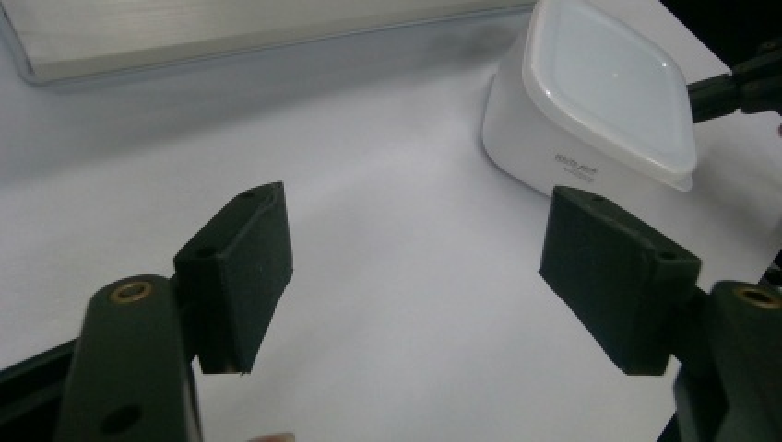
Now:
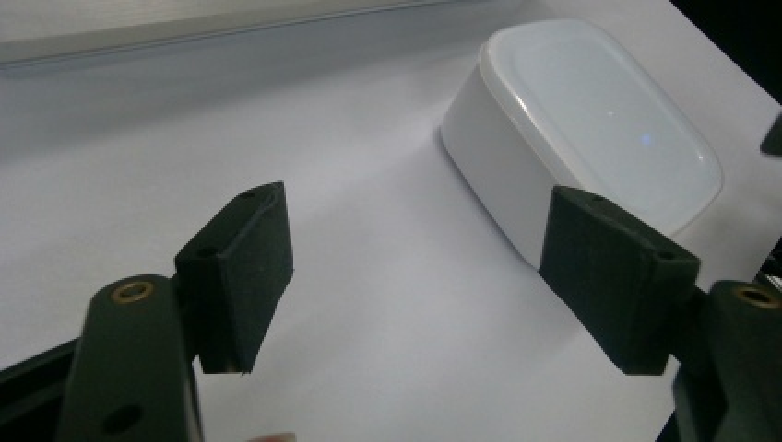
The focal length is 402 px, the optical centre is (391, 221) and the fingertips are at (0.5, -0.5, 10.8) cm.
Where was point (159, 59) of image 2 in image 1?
[194, 74]
